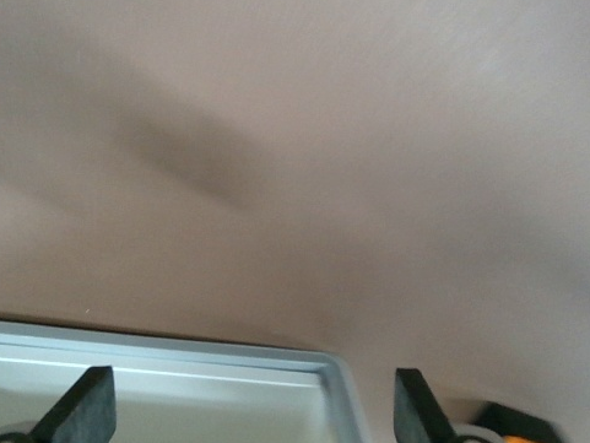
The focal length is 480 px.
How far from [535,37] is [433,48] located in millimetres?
55

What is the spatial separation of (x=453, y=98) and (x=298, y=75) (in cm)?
8.7

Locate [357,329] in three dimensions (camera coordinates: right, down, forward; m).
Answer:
(0.044, 0.076, 0.338)

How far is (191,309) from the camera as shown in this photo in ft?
1.041

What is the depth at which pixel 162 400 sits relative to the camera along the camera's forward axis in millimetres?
321

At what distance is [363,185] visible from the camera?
28.4 centimetres

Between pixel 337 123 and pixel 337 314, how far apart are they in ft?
0.447

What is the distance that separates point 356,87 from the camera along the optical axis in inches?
10.04

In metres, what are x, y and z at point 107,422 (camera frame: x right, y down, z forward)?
(-0.057, 0.062, 0.144)

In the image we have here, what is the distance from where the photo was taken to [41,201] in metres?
0.270

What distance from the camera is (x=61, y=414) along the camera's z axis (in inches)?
4.67

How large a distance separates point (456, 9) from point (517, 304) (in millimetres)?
208

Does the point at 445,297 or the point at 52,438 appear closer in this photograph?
the point at 52,438

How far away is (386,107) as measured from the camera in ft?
0.859

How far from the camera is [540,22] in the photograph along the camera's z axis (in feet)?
0.811

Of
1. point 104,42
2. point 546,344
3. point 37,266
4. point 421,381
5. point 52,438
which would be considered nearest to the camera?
point 52,438

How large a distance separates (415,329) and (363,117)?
16.4 centimetres

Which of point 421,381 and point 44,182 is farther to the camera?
point 44,182

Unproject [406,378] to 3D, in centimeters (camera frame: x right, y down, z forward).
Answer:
(3.4, 4.7, 14.4)

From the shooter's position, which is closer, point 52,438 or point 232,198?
point 52,438

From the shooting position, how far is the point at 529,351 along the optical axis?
1.192 feet

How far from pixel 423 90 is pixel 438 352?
0.198m

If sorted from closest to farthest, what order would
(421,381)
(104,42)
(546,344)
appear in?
(421,381) → (104,42) → (546,344)
